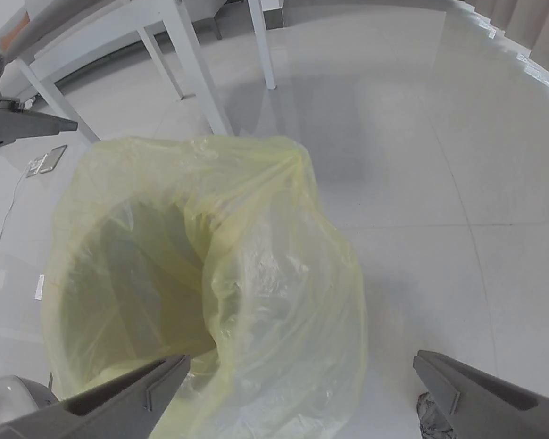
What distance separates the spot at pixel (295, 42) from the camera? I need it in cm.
Along the camera's viewing axis, the spot at pixel (295, 42) is 88 cm out.

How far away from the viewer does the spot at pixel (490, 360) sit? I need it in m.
The distance between the lens and the spot at pixel (490, 360) is 0.27 m.

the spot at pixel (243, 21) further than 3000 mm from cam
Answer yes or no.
no

